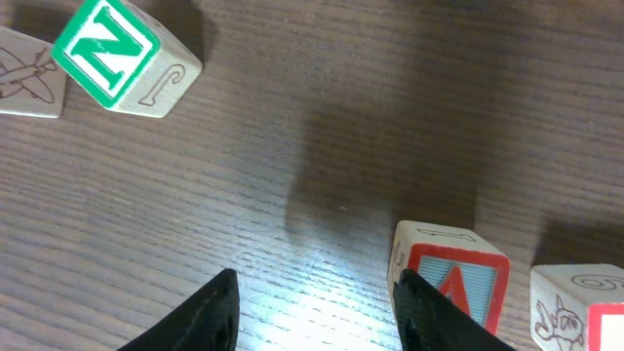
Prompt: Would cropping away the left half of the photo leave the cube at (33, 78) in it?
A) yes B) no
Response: B)

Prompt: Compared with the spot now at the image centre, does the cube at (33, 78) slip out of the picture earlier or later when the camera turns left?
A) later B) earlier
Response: A)

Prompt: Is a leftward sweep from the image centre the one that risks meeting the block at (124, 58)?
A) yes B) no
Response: A)

